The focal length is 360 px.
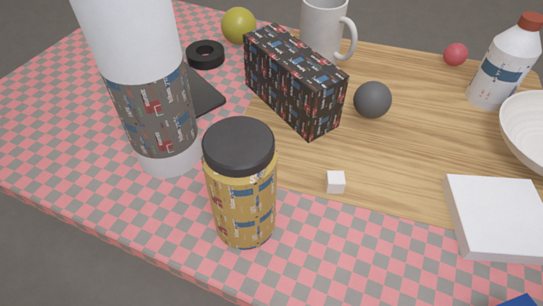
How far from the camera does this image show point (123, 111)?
0.390m

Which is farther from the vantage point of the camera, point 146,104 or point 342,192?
point 342,192

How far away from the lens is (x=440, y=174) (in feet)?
1.577

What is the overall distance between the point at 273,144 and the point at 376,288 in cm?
20.0

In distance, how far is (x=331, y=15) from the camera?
1.809ft

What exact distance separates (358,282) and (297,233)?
0.280 feet

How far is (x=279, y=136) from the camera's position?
524 mm

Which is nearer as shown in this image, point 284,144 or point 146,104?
point 146,104

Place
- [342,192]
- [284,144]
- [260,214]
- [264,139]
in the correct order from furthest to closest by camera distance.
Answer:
1. [284,144]
2. [342,192]
3. [260,214]
4. [264,139]

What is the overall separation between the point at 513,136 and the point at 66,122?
0.662m

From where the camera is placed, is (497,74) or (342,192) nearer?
(342,192)

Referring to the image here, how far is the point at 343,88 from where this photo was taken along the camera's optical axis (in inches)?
18.78

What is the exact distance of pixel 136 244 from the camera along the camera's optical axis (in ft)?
1.348

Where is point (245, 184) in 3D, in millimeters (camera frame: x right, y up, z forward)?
(-23, -27, 308)

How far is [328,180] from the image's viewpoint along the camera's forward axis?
0.445 meters

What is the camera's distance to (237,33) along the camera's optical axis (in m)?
0.638

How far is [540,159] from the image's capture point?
49.4 cm

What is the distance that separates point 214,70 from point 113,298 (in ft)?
2.575

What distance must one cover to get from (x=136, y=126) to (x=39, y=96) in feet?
0.960

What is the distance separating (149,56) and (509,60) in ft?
1.579

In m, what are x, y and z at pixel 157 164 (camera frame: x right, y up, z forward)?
(-0.145, -0.015, 0.452)

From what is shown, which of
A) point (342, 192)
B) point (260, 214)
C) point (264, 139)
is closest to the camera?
point (264, 139)

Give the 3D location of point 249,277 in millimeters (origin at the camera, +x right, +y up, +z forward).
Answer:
(-24, -135, 387)
